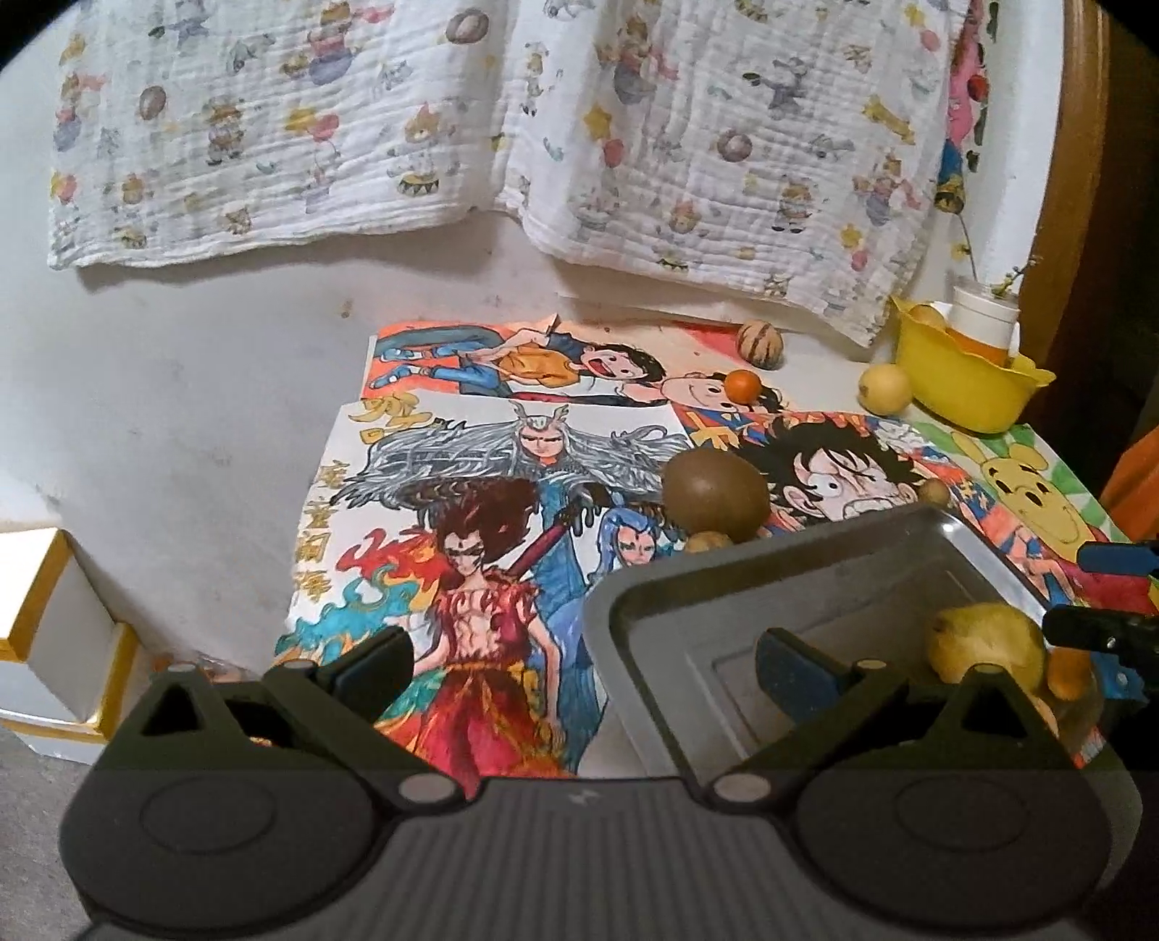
For the yellow bowl versus the grey metal tray, the deeper object is the yellow bowl.
The width of the brown round fruit at pixel (714,491) is 0.063 m.
Checking the yellow fruit at pixel (883,386) against the brown round fruit at pixel (714,491), the farther from the camera turns out to be the yellow fruit.
